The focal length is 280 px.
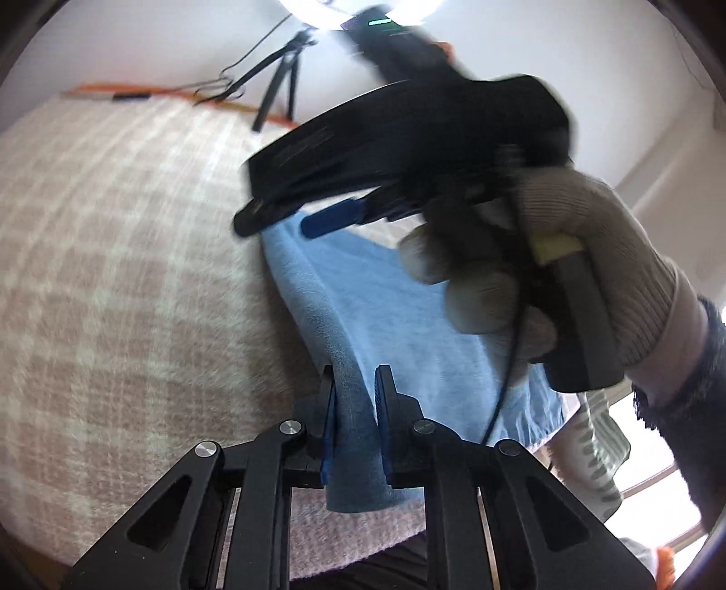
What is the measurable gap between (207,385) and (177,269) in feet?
0.310

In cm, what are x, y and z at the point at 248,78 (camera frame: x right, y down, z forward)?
(-22.5, -45.3, 39.7)

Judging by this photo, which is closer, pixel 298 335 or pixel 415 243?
pixel 415 243

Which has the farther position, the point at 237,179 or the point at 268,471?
the point at 237,179

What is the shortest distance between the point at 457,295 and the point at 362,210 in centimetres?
9.7

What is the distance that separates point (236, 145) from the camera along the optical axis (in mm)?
347

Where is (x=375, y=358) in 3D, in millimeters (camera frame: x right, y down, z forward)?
(12, 45, 218)

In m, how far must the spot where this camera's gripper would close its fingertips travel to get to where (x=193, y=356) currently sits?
0.103

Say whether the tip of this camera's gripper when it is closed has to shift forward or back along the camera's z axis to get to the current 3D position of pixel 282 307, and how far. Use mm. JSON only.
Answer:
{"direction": "forward", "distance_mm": 78}

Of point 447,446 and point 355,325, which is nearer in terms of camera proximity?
point 447,446

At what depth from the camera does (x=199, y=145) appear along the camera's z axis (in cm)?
30.1

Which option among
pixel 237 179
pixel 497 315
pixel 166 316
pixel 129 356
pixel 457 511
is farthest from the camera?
pixel 237 179

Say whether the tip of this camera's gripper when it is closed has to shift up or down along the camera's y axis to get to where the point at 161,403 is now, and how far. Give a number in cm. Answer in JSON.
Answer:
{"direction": "down", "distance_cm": 2.1}

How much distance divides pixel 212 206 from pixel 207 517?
271 millimetres

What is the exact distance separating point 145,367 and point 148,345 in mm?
15

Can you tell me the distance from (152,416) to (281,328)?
11.2cm

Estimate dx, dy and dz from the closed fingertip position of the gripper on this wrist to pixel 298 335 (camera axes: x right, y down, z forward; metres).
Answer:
(-0.045, -0.010, 0.071)

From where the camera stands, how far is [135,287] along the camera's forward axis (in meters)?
0.146

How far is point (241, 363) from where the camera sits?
0.163 meters

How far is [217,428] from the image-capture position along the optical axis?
0.130 metres

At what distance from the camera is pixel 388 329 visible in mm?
250

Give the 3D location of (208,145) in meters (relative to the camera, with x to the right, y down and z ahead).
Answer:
(-0.216, -0.223, 0.311)

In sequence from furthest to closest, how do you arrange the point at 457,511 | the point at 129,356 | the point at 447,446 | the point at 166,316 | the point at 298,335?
the point at 298,335 > the point at 166,316 > the point at 129,356 > the point at 447,446 > the point at 457,511

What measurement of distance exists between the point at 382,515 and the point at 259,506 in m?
0.138

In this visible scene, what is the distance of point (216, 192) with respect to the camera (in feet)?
0.856

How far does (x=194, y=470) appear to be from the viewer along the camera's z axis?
0.056m

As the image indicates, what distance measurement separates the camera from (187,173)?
0.255m
